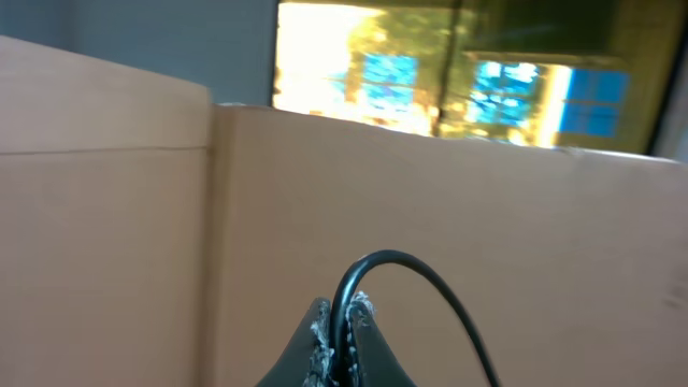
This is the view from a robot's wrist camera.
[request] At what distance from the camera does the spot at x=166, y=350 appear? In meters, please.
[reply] 0.788 m.
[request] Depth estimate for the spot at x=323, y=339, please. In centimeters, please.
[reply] 7.1 cm.
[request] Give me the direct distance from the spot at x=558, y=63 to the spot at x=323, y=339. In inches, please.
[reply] 117.0 in.
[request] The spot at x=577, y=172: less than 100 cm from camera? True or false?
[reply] True.
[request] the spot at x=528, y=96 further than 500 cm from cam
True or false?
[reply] False.
